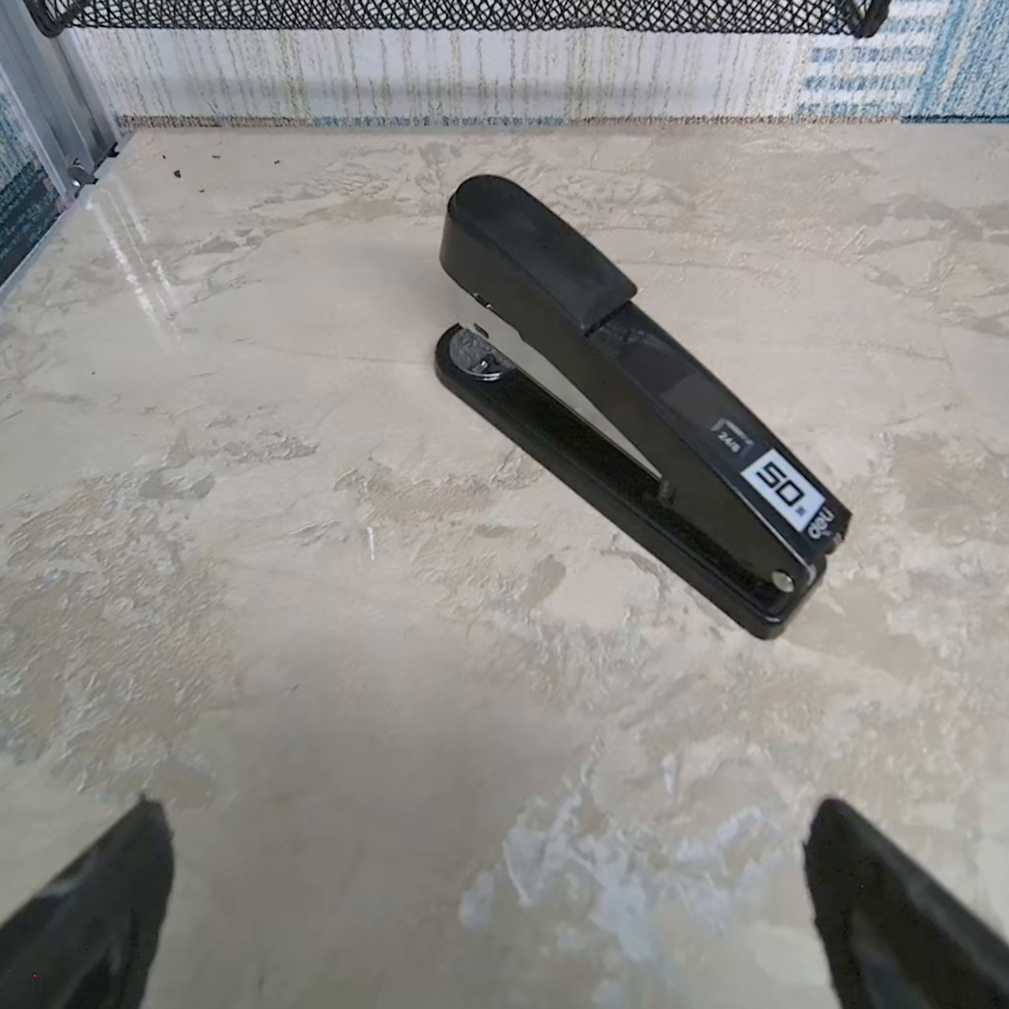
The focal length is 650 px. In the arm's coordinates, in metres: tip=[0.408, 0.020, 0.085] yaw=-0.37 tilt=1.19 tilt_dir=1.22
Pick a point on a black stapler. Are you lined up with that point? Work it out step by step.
Black stapler: at (565, 365)
Where the gripper would land if lowered straight down: (489, 916)
Offset right in the picture ≈ 0.023 m
Offset up in the picture ≈ 0.120 m
Picture right, in the arm's axes = (cos(yaw), sin(yaw)) = (cos(-0.37), sin(-0.37)) = (0.932, -0.362)
Picture up, in the arm's axes = (-sin(yaw), cos(yaw)) = (0.362, 0.932)
Move = offset right · picture right + offset up · picture up = 0.023 · (0.932, -0.362) + 0.120 · (0.362, 0.932) = (0.065, 0.104) m
Target = tip + move = (0.408, 0.020) + (0.065, 0.104) = (0.473, 0.124) m
Distance to move = √(0.065² + 0.104²) = 0.123 m
Lined up (within 0.02 m)? 0.123 ≥ 0.02, so no
